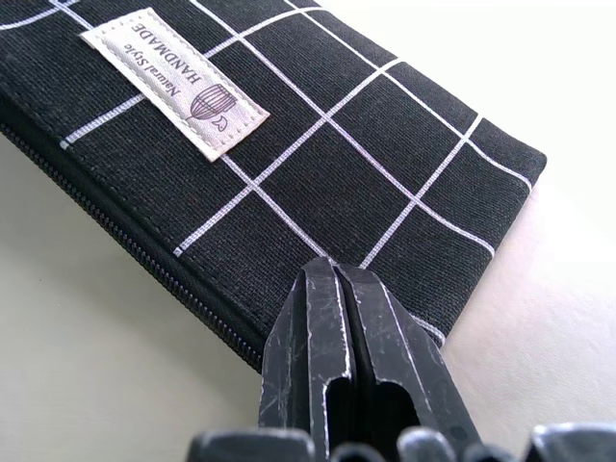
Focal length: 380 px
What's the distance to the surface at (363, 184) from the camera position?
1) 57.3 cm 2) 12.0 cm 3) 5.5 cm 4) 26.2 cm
2) 12.0 cm
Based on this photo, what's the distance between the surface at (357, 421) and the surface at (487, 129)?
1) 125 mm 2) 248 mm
1) 125 mm
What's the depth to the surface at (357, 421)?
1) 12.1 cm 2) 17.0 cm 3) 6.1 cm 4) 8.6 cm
3) 6.1 cm
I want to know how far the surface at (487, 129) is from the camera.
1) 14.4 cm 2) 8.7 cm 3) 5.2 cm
1) 14.4 cm
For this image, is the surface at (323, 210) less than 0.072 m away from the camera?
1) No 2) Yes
1) No
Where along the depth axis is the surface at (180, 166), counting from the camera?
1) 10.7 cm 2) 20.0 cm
1) 10.7 cm
